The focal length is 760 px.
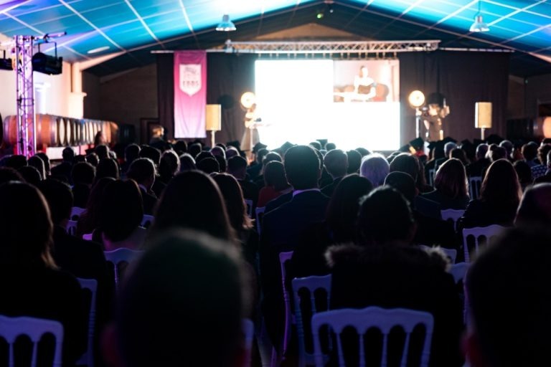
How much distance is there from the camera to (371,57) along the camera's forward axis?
61.1ft

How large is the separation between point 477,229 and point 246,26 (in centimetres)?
1563

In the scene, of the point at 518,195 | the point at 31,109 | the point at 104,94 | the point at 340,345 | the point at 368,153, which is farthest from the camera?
the point at 104,94

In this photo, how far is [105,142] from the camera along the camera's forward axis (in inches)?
720

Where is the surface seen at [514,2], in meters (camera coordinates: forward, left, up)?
(13.67, -4.33, 3.28)

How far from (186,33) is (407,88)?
5.68 meters

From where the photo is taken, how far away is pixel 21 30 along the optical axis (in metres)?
13.4

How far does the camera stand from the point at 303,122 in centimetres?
1772

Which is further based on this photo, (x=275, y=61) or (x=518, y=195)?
(x=275, y=61)

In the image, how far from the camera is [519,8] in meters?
14.1

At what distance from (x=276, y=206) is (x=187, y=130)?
1414 centimetres

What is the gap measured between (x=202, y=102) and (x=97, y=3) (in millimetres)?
6601

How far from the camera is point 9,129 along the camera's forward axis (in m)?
12.7

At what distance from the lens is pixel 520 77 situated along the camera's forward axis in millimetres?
23156

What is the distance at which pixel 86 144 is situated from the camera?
16.5 m

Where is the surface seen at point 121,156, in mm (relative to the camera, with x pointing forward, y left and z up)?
(13570, 2765, 483)

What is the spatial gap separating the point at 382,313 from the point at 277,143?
15.8 meters

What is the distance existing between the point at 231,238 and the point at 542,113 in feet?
68.4

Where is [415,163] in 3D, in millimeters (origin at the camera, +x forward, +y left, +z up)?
(5680, -1049, 148)

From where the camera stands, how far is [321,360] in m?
2.30

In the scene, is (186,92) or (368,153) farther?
(186,92)

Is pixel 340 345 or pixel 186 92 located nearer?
pixel 340 345

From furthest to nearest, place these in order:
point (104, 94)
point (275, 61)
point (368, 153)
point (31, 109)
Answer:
point (104, 94)
point (275, 61)
point (31, 109)
point (368, 153)
